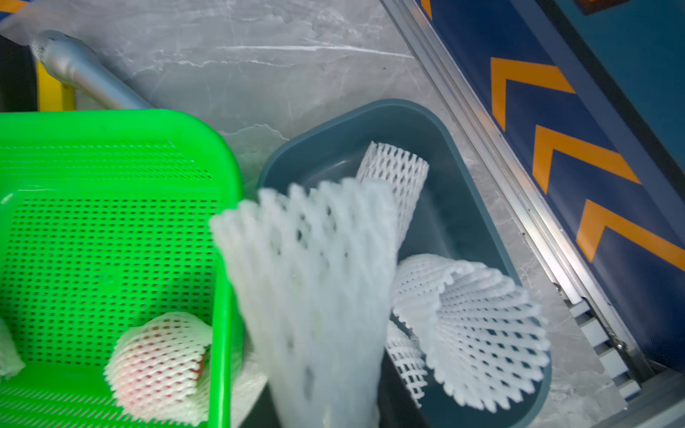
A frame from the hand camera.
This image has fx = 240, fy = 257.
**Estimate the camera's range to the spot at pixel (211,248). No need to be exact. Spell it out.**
Twenty-six centimetres

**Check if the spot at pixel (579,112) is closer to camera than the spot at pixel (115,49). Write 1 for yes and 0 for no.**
1

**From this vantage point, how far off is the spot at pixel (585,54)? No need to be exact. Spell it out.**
Eighteen centimetres

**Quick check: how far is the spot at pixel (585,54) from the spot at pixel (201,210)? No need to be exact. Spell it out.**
Thirty-six centimetres

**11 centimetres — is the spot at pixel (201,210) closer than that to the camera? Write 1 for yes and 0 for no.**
0

